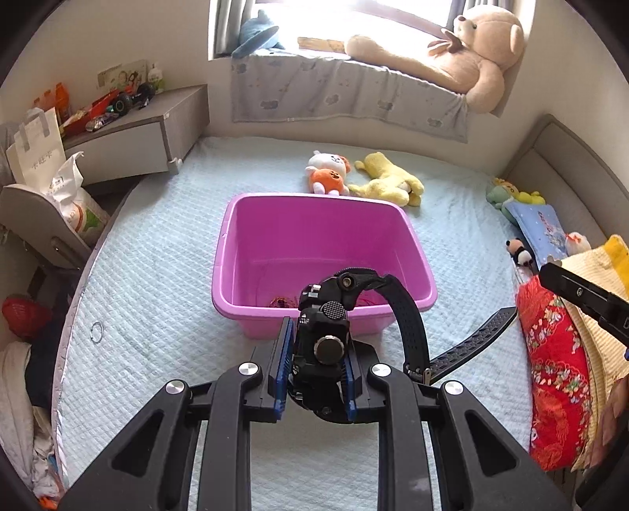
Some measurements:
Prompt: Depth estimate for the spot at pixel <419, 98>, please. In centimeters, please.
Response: About 84.3 centimeters from the camera.

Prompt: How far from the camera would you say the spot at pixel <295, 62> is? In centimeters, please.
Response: About 72.0 centimeters.

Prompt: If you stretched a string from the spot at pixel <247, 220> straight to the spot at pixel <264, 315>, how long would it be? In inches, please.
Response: Close to 9.3 inches.

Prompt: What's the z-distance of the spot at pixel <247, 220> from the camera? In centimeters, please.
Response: 47.2 centimeters, roughly.

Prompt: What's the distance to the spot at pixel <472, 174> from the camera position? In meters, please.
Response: Close to 1.097 meters.

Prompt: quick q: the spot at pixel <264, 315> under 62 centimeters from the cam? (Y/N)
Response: Y.

